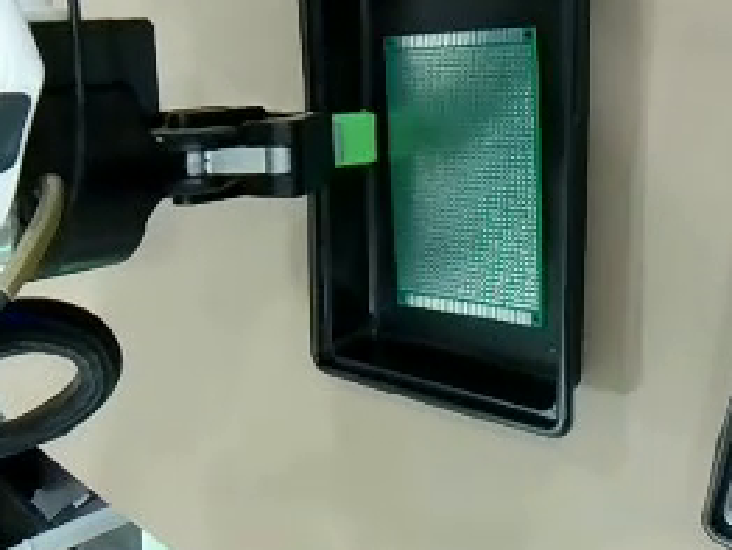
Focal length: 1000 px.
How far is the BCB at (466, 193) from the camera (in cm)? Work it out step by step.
True size ≈ 11.9 cm
Opposite edges: (460, 32), (471, 317)
Size in the image = √((471 - 460)² + (317 - 32)²) = 285 px
Depth = focal length · true size / size in the image = 1000 · 11.9 / 285 = 41.8 cm
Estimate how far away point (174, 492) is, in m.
0.63
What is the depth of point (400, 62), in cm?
41.5
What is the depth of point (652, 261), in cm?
36.2
